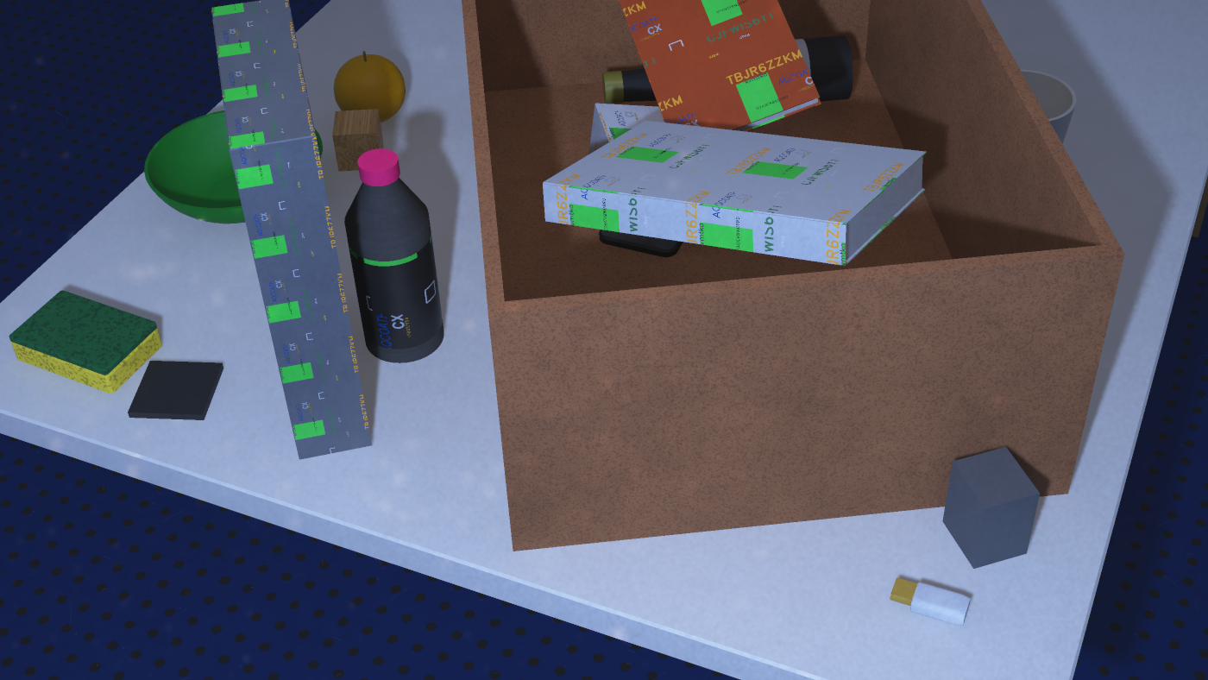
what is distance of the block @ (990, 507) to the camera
3.5 feet.
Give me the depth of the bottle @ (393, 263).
4.0 feet.
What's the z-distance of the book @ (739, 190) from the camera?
3.6 feet.
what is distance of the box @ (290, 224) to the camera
3.5 feet.
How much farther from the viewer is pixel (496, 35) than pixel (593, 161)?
1.2 feet.
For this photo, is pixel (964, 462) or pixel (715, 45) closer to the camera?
Pixel (964, 462).
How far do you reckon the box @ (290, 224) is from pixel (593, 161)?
0.7 feet.
